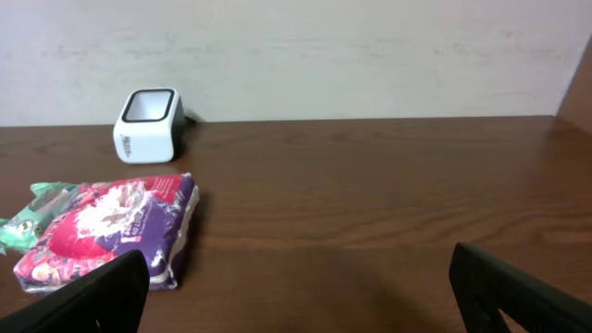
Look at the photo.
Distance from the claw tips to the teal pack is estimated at 324 mm.
